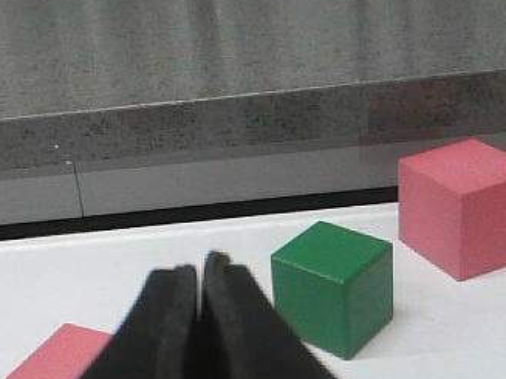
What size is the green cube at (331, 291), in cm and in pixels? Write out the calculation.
Actual size ≈ 7.1 cm
Endpoints: (331, 225), (331, 351)
Size in the image = 351 − 225 = 126 px
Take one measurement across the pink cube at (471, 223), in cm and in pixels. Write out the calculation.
Actual size ≈ 9.1 cm
Endpoints: (471, 139), (471, 276)
Size in the image = 276 − 139 = 137 px
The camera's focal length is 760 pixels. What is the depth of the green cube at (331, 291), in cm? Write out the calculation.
Depth = focal length × actual size ÷ size in the image = 760 × 7.1 ÷ 126 = 42.8 cm
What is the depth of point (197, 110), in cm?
53.3
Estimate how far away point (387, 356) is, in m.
0.409
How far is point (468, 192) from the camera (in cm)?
44.3
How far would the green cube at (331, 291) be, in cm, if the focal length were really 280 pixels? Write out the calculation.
Depth = focal length × actual size ÷ size in the image = 280 × 7.1 ÷ 126 = 15.8 cm
